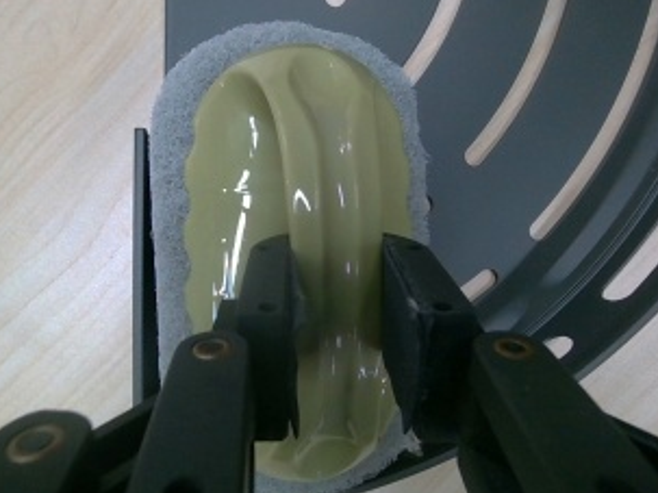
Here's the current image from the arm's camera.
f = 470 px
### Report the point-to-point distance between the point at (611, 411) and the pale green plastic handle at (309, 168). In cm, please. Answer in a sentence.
Measured point to point, the point at (611, 411) and the pale green plastic handle at (309, 168) are 19.0 cm apart.

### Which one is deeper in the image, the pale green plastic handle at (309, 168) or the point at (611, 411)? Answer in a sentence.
Ranking the point at (611, 411) and the pale green plastic handle at (309, 168) by depth, the farther comes out as the point at (611, 411).

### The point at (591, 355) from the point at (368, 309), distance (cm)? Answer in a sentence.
The estimated distance from the point at (368, 309) to the point at (591, 355) is 10.3 cm.

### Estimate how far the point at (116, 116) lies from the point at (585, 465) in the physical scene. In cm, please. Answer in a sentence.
The point at (585, 465) and the point at (116, 116) sit about 17.4 cm from each other.

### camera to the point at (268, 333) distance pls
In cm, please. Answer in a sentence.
Measured from the camera, the point at (268, 333) is 7.5 cm away.

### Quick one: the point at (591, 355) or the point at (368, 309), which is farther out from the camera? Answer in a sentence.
Looking at the point at (368, 309) and the point at (591, 355), the one further back is the point at (591, 355).

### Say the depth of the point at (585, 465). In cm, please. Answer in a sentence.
Seen from the camera, the point at (585, 465) lies at a depth of 5.3 cm.

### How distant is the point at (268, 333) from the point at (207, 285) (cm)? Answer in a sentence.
The point at (207, 285) and the point at (268, 333) are 5.6 cm apart.

